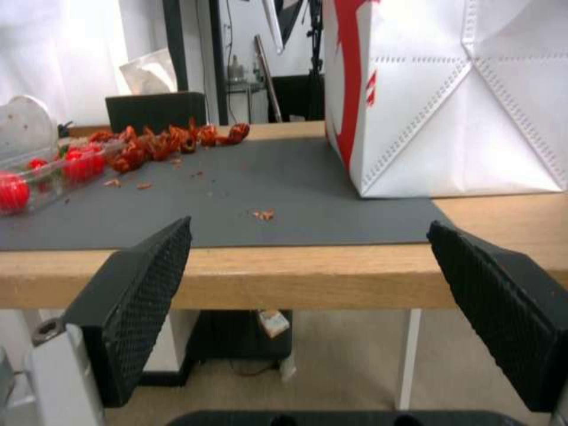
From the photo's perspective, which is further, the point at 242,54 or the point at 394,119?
the point at 242,54

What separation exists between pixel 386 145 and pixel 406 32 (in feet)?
0.235

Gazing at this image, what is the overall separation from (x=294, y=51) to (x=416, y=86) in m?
2.603

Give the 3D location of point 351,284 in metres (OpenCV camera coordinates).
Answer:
(0.042, 0.033, 0.178)

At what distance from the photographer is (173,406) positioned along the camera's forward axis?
1.055 metres

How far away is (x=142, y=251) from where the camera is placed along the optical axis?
9.3 centimetres

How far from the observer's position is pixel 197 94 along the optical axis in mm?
748

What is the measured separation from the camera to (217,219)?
0.257 meters

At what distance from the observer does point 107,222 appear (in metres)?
0.273

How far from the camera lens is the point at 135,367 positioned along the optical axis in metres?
0.080

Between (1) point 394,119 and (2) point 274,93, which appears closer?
(1) point 394,119

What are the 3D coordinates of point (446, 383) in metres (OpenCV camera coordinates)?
(0.599, 0.472, 1.051)

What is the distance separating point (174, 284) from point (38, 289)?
166mm

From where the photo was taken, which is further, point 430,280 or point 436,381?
point 436,381

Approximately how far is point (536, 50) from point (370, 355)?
112.1cm

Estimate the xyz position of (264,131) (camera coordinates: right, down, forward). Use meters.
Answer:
(-0.049, -0.148, 0.697)

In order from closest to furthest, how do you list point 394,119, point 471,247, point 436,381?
point 471,247, point 394,119, point 436,381

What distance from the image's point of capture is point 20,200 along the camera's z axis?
29.8 cm

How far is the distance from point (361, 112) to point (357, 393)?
3.301ft

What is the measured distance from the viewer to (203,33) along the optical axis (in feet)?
3.821

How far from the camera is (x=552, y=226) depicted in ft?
0.708

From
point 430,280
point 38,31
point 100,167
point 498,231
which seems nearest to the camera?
point 430,280

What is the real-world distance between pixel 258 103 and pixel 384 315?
5.320 ft
